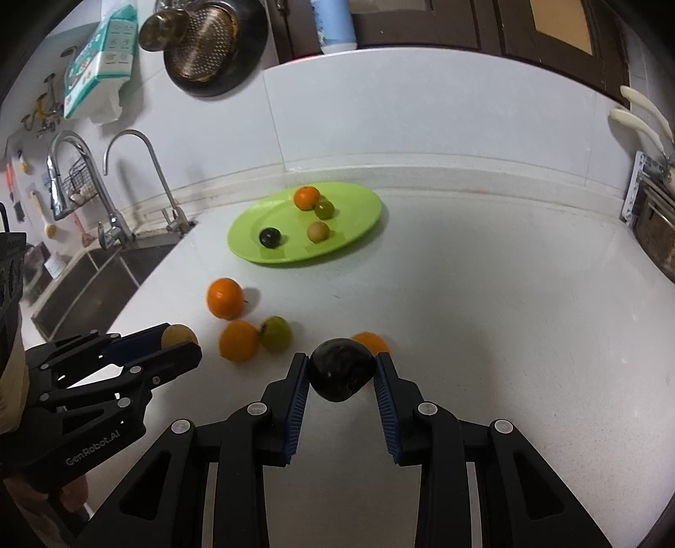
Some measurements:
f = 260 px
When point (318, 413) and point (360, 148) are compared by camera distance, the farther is point (360, 148).
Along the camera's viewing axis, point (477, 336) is 7.6 in out.
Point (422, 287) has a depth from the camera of 9.6 in.
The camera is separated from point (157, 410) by 6.9 in.
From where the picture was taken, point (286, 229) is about 13.9 in away.
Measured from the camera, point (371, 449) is 5.7 in away.
